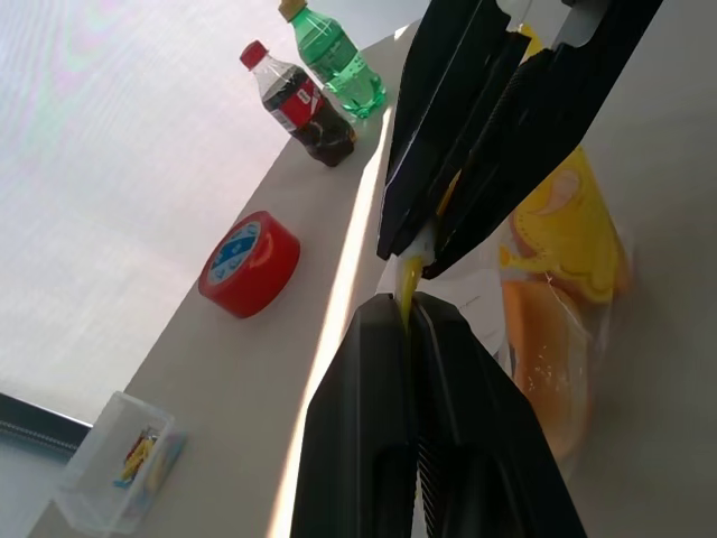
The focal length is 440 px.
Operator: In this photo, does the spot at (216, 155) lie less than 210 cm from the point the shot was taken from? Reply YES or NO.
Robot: YES
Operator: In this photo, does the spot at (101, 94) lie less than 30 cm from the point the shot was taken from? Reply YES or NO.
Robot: NO
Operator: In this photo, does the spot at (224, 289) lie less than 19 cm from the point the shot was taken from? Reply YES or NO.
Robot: NO
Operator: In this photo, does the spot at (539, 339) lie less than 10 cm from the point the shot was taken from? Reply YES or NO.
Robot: NO
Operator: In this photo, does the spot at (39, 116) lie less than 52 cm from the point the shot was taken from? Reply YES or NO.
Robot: NO
